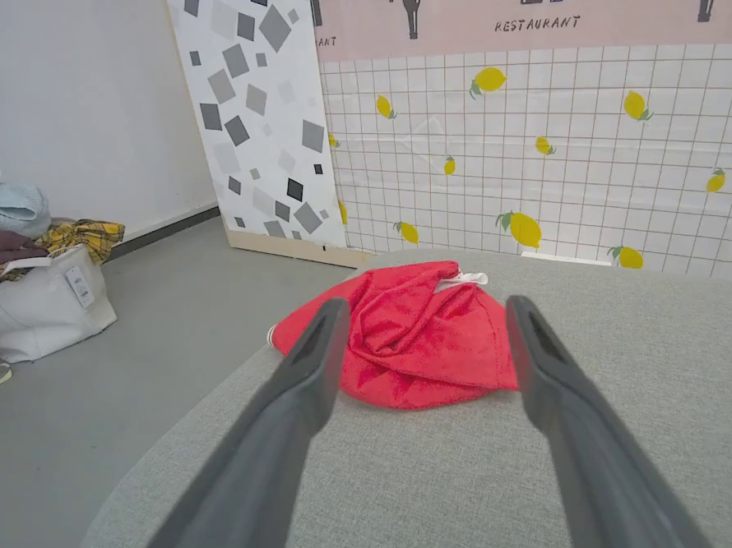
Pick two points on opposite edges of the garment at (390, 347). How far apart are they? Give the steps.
Actual size ≈ 12.6 cm
Edge pixels: (378, 269), (401, 409)
Size in pixels = sqrt((401 - 378)^2 + (409 - 269)^2) = 142 px
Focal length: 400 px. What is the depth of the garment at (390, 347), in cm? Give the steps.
Depth = focal length * actual size / size in pixels = 400 * 12.6 / 142 = 35.5 cm
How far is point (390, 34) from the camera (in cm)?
96.3
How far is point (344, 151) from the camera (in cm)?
116.4
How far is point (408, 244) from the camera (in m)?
1.22
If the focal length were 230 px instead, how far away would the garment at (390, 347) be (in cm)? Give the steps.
Depth = focal length * actual size / size in pixels = 230 * 12.6 / 142 = 20.4 cm
